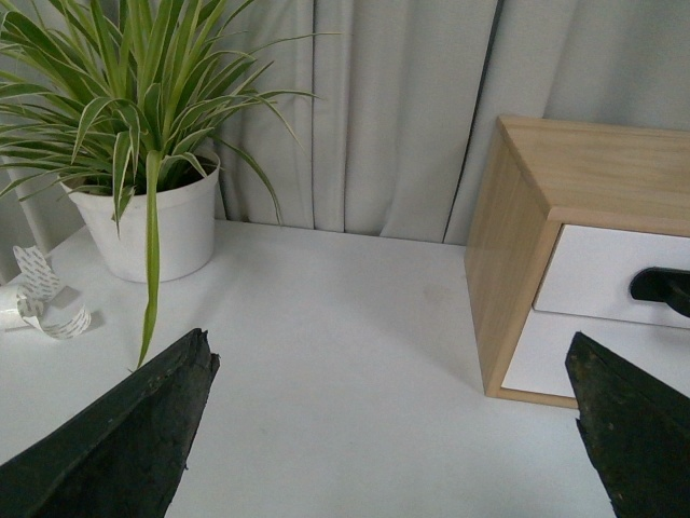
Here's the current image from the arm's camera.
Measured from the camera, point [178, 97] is 43.8 cm away.
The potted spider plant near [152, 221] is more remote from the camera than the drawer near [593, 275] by 6.7 cm.
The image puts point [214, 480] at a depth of 33.8 cm.
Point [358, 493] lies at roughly 33.6 cm from the camera.
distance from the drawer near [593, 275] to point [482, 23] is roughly 31.1 cm
